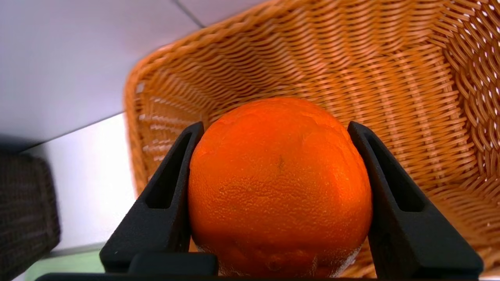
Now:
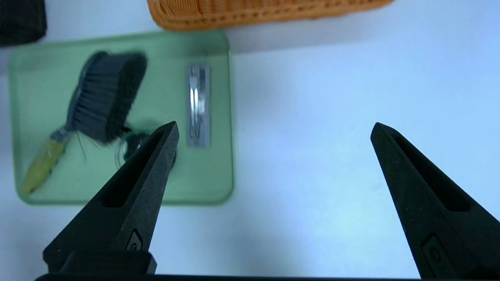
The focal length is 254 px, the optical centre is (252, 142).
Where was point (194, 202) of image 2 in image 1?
out of view
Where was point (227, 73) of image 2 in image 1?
out of view
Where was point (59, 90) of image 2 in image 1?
out of view
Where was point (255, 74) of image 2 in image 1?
out of view
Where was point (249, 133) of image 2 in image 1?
out of view
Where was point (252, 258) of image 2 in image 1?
out of view
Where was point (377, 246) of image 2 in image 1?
out of view
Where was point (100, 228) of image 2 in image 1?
on the gripper
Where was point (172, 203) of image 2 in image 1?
out of view
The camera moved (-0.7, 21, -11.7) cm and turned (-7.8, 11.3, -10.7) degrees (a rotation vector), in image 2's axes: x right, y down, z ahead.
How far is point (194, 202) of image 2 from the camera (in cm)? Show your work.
In image 1: out of view, so can't triangulate
Estimated depth ≈ 39.3 cm
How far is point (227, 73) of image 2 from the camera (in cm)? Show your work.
In image 1: out of view, so can't triangulate
Estimated depth ≈ 38.3 cm
